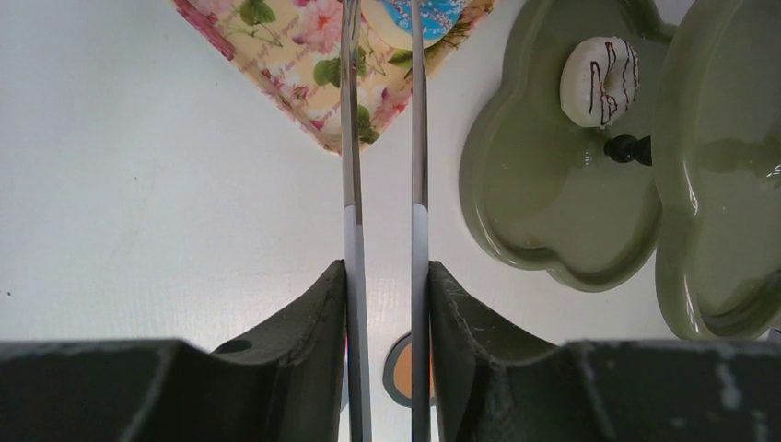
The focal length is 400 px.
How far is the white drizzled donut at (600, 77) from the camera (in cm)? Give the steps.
Actual span ~ 6.6 cm
Edges: (600, 38), (600, 126)
Apparent span = 126 - 38 = 88 px
Distance from the camera = focal length * actual span / apparent span = 400 * 6.6 / 88 = 30.0 cm
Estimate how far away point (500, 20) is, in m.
0.29
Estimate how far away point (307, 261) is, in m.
0.27
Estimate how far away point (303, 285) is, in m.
0.28
